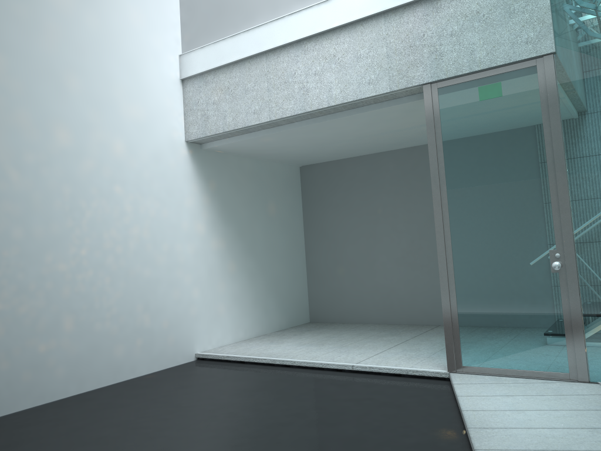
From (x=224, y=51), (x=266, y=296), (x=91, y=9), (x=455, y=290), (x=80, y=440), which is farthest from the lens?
(x=266, y=296)

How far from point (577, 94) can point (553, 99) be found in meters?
0.14

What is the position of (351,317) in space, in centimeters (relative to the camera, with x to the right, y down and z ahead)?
(61, 133, 627)

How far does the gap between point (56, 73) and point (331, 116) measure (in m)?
2.21

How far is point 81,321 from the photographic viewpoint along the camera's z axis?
400 centimetres

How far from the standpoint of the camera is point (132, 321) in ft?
14.4

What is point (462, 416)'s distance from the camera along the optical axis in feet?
8.90

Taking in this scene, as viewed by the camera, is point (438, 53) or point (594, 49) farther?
point (438, 53)

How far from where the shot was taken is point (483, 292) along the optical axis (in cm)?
350

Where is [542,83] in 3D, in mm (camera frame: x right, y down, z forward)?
(1551, -795, 3341)

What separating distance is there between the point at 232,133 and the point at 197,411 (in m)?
2.56

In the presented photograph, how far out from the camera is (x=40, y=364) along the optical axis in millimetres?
3708

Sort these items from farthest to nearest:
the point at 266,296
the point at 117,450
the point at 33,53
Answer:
the point at 266,296
the point at 33,53
the point at 117,450

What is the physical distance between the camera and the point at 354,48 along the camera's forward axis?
4.09m

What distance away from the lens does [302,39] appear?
4.35 m

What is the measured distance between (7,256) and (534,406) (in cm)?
344

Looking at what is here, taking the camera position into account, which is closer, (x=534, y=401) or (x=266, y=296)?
(x=534, y=401)

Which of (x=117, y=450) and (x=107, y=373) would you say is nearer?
(x=117, y=450)

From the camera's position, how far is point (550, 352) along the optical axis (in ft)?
10.7

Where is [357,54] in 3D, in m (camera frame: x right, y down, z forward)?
(0.45, -1.19, 4.07)

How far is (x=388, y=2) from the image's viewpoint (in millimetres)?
3905

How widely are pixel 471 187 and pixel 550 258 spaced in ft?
2.22

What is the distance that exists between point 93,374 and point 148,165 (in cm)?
182
